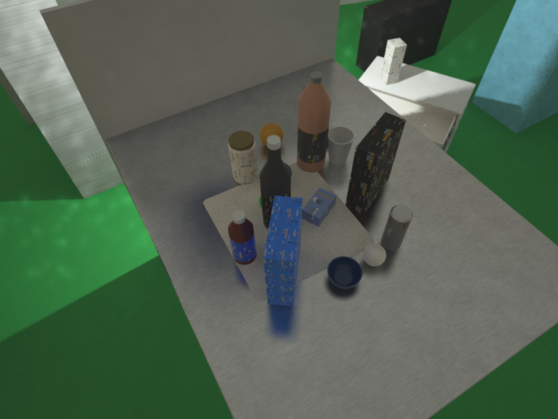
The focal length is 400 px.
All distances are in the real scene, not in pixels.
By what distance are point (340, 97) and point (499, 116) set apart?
1545mm

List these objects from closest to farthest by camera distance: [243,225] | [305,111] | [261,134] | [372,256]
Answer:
1. [243,225]
2. [372,256]
3. [305,111]
4. [261,134]

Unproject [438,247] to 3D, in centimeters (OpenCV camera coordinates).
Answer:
(42.0, 10.0, 105.2)

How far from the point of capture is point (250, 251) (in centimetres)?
99.2

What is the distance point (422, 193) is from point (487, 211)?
0.18 meters

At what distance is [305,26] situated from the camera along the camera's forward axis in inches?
56.30

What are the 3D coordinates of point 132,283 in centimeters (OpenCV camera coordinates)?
(-67.9, 34.2, 185.5)

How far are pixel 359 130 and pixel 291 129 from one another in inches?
8.92

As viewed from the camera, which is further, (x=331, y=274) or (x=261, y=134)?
(x=261, y=134)

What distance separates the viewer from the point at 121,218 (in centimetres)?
208.7

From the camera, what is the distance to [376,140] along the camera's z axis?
3.201 ft

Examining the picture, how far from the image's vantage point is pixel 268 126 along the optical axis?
1251 mm

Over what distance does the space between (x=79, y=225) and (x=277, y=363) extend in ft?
5.21

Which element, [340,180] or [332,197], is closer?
[332,197]

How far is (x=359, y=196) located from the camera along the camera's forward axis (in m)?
1.08

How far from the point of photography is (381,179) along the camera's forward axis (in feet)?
3.60

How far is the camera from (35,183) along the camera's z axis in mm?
2249
